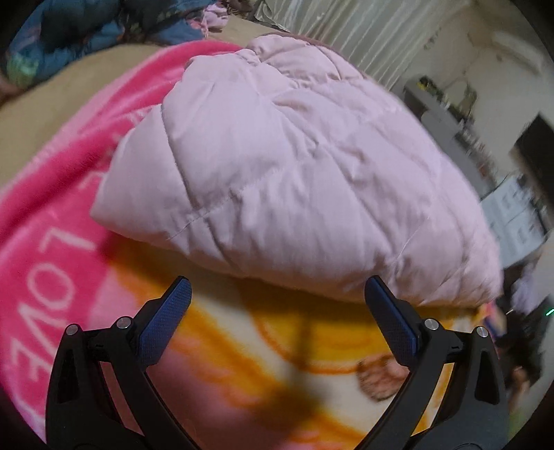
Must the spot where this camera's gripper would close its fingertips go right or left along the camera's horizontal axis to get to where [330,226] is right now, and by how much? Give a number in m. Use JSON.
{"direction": "right", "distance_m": 0.024}

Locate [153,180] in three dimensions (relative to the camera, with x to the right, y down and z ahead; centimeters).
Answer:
(-5.4, -1.8, 8.2)

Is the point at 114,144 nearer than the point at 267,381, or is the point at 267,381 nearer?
the point at 267,381

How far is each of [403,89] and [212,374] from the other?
3175 millimetres

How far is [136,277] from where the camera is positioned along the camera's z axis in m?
0.11

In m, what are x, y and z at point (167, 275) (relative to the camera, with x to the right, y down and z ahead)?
(-0.071, 0.036, 0.124)

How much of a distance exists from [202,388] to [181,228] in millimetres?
95

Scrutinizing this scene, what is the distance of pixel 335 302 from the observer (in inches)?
6.31

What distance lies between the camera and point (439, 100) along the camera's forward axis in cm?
176.7

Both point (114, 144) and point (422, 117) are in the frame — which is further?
point (422, 117)

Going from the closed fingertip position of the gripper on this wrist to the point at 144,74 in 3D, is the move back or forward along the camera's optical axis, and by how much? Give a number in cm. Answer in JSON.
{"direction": "forward", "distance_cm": 8.9}

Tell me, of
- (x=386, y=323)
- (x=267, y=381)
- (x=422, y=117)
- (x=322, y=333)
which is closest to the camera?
(x=386, y=323)

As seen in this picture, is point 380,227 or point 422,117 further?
point 422,117

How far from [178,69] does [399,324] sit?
412mm

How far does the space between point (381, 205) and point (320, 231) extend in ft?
0.12

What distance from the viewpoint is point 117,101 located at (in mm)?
189

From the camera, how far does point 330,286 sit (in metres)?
0.11

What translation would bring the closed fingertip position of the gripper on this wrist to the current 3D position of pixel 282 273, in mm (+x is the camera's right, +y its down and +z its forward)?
(3, -9, -28)

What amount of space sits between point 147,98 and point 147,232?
22.1 centimetres

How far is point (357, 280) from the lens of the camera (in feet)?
0.35

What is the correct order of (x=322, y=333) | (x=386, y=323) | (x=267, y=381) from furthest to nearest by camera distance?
1. (x=322, y=333)
2. (x=267, y=381)
3. (x=386, y=323)

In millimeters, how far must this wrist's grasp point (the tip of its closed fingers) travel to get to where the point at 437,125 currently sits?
2302

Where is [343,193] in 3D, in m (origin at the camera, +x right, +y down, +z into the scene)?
(0.032, -0.013, 0.097)

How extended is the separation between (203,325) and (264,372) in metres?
0.05

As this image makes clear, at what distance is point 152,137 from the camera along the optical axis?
3.31 inches

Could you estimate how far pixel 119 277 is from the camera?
0.353 ft

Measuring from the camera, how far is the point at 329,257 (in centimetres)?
9.7
